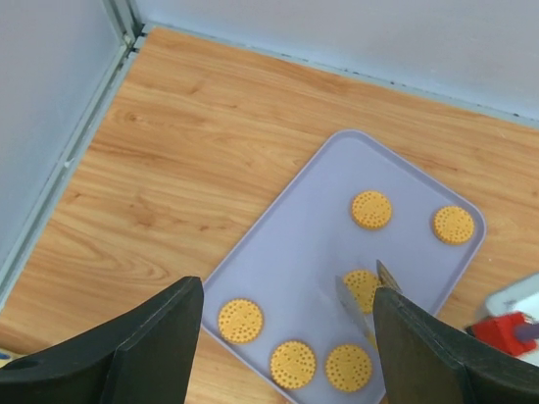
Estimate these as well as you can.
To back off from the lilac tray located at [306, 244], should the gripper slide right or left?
Left.

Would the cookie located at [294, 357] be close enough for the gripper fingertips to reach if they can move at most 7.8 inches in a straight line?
No.

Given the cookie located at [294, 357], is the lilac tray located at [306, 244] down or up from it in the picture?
Up.

